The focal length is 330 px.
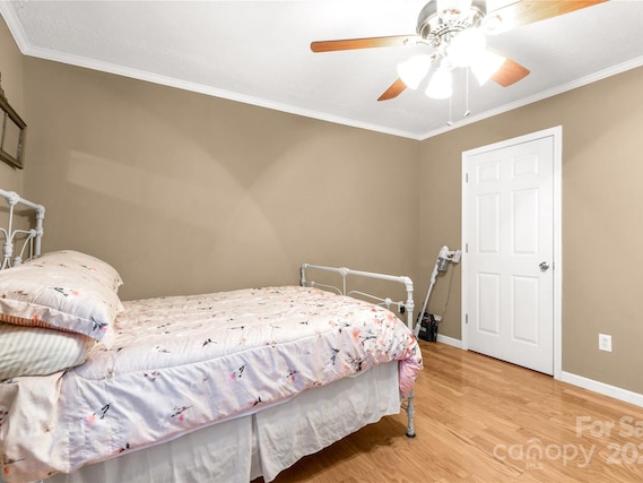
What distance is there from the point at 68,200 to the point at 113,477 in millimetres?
1847

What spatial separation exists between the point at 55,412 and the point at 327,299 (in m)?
1.40

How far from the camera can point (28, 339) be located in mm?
970

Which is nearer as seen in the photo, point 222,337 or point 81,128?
point 222,337

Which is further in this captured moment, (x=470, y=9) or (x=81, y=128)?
(x=81, y=128)

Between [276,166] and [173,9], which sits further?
[276,166]

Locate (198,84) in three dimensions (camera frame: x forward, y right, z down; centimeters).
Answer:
(262, -97, -124)

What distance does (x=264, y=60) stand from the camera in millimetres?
2263

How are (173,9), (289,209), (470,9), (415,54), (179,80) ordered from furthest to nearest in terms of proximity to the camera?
(289,209)
(179,80)
(415,54)
(173,9)
(470,9)

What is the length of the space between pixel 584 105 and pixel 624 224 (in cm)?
94

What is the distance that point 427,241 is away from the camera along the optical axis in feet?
12.1

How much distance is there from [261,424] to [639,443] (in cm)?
207

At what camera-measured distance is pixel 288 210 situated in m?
3.01

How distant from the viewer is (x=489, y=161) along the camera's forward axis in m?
3.08

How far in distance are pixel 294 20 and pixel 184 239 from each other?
1707 mm

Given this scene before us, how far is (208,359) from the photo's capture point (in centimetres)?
125

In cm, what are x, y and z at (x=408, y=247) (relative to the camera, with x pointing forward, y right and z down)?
(372, 101, 6)

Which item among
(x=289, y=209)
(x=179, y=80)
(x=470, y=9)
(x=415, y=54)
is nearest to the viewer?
(x=470, y=9)

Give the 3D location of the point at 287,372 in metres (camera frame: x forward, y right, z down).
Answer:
(1.40, -0.14, 0.56)

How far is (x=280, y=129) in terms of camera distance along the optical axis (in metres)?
2.97

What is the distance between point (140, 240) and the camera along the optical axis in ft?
8.07

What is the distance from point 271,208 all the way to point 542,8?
7.30 ft

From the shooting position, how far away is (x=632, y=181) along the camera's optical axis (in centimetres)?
219
